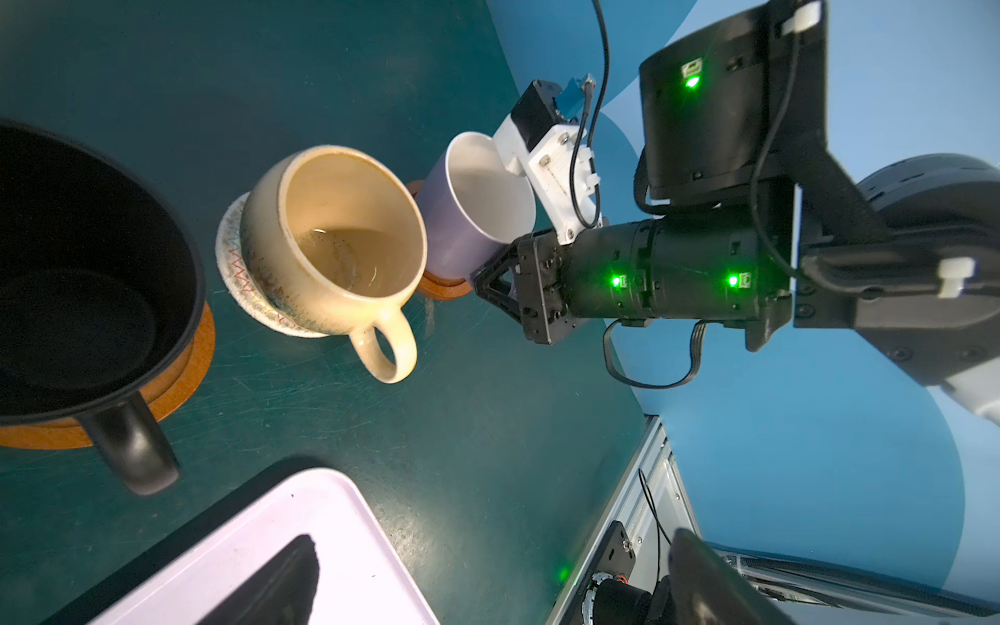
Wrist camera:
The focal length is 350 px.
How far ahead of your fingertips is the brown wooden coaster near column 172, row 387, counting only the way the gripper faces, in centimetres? 10.6 centimetres along the approach axis.
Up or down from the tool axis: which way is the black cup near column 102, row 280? For pointing at the black cup near column 102, row 280, the required vertical shift in gripper coordinates is up.
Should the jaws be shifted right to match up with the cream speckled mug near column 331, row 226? no
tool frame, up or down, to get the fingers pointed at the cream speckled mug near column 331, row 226 In gripper coordinates, the vertical direction toward the cream speckled mug near column 331, row 226 is up.
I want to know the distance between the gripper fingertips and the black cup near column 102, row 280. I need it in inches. 9.3 inches in a straight line.
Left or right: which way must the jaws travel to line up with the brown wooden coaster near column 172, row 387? The answer is left.
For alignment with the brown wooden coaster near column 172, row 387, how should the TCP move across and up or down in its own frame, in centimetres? Move the gripper 17.9 centimetres to the left and 2.1 centimetres down.
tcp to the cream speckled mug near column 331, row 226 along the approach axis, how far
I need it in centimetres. Approximately 20.3 centimetres.
